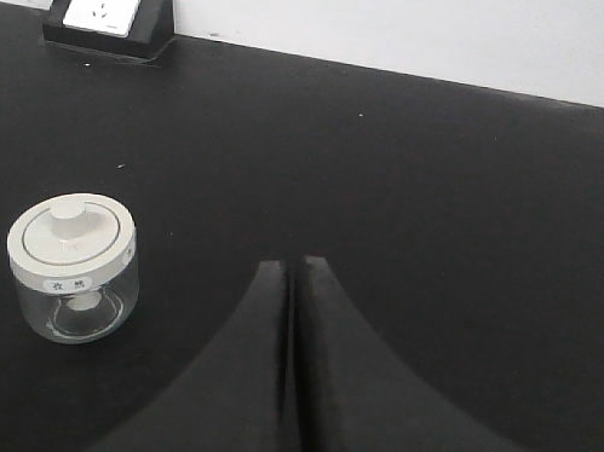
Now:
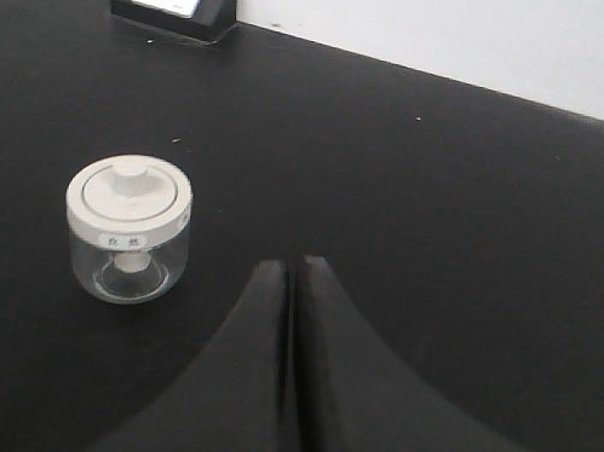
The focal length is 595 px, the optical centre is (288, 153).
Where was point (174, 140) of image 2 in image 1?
[119, 166]
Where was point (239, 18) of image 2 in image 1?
[176, 31]
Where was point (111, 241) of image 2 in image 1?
[57, 286]
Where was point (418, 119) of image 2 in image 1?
[360, 115]
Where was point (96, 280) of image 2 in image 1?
[48, 323]
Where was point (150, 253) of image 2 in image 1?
[100, 290]
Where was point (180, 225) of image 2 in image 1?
[126, 260]
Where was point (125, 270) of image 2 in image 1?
[77, 309]
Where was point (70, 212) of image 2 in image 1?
[12, 261]
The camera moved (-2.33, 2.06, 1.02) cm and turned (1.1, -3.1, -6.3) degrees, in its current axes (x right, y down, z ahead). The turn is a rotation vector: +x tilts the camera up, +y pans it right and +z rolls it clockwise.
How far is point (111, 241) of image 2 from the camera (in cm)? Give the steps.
Match in image 1: (57, 286)
Lens distortion: small
Corrected for the turn = (57, 286) rotated by (-1.1, 3.1, 6.3) degrees = (79, 271)
Disparity in x = 79 - 111 = -32 px
Pixels from centre = 79 - 288 = -209 px
Depth = (focal length * move right - pixels from centre * move ahead) / disparity = (595 * (-2.33) - (-209) * 1.02) / (-32) = (-1386.35 - (-213.18)) / (-32) = -1173.17 / (-32) = 36.7 cm
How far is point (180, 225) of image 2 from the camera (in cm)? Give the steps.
Match in image 1: (126, 260)
Lens distortion: small
Corrected for the turn = (126, 260) rotated by (-1.1, 3.1, 6.3) degrees = (148, 254)
Disparity in x = 148 - 180 = -32 px
Pixels from centre = 148 - 288 = -140 px
Depth = (focal length * move right - pixels from centre * move ahead) / disparity = (595 * (-2.33) - (-140) * 1.02) / (-32) = (-1386.35 - (-142.8)) / (-32) = -1243.55 / (-32) = 38.9 cm
